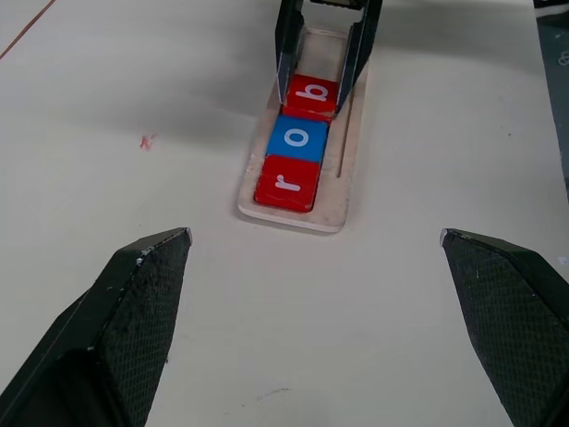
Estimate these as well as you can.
[request] how far behind the point at (x=523, y=343), depth-wise, is the point at (x=500, y=59) in centimeters?
[reply] 19.0
[request] Compute the depth of the point at (x=498, y=333) in camera coordinates. Report lengths in centimeters.
[reply] 7.7
[request] i need the depth for the point at (x=420, y=165)
Report lengths in centimeters.
[reply] 20.9
[request] I want to know how far the point at (x=429, y=195) is from the camera. Report lengths in centimeters.
[reply] 20.0
